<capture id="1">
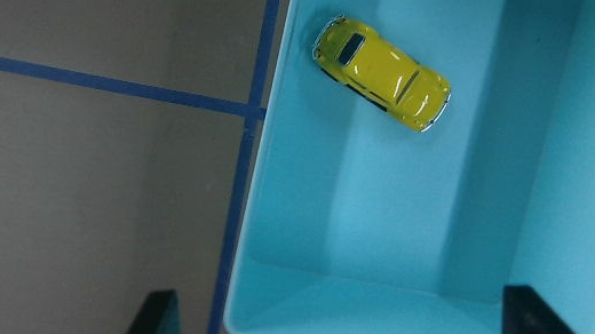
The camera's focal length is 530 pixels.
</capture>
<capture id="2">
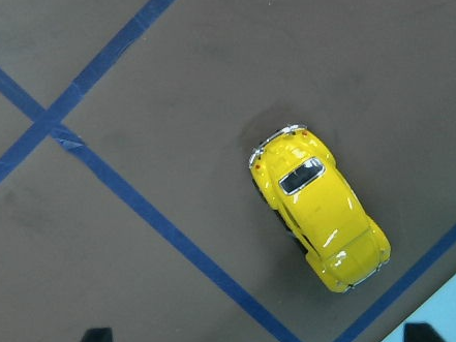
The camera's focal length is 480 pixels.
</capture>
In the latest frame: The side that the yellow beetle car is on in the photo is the right.
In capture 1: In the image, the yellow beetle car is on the right.
